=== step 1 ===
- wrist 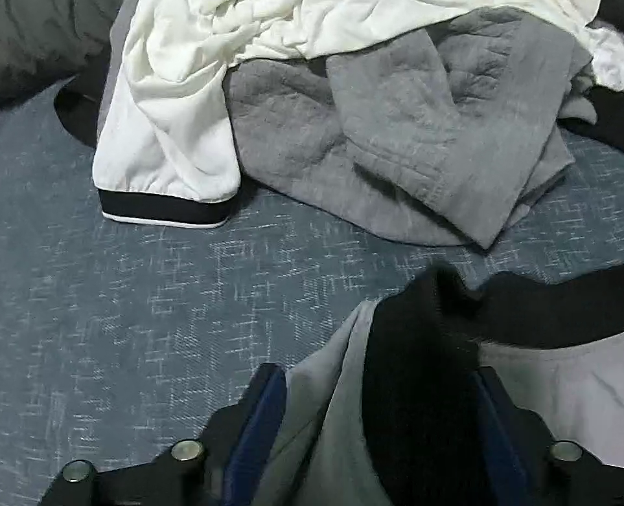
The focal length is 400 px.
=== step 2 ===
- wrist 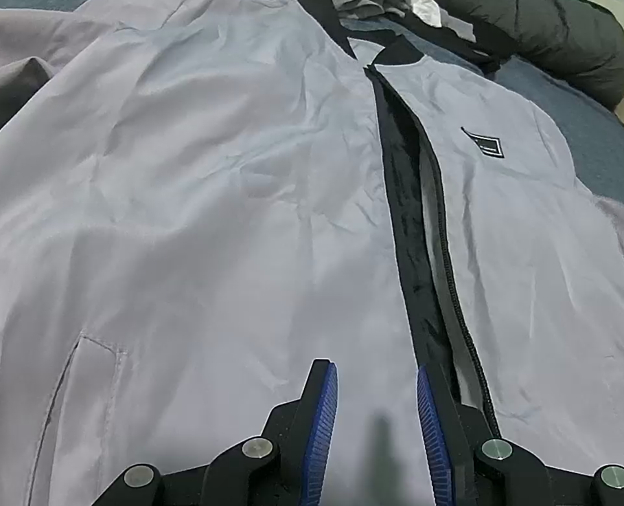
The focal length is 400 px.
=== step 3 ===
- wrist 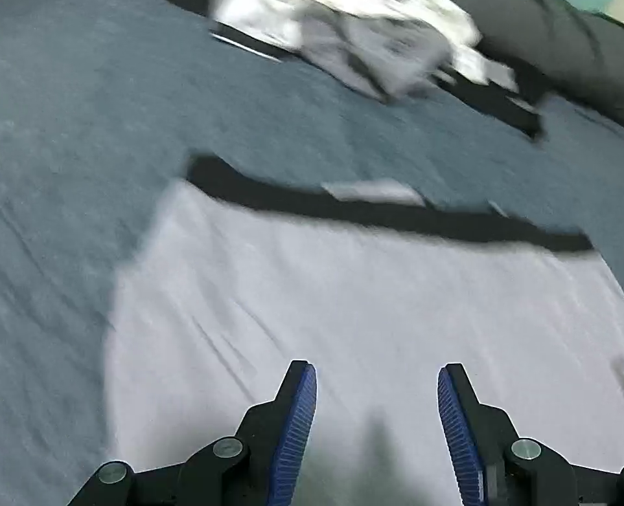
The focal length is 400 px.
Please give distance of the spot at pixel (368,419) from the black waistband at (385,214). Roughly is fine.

17cm

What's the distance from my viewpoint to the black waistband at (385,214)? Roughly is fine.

33cm

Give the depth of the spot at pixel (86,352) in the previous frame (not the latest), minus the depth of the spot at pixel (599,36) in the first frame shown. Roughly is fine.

-14cm

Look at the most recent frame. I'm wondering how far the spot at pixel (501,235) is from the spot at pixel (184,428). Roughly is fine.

32cm

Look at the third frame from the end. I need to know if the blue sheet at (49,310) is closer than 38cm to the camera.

yes

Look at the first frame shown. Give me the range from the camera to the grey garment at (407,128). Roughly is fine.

20cm

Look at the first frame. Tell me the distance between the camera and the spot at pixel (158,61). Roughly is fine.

21cm

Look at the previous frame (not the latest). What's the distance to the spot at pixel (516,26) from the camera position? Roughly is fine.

72cm

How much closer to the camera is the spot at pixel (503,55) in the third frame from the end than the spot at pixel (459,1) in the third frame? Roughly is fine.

42cm

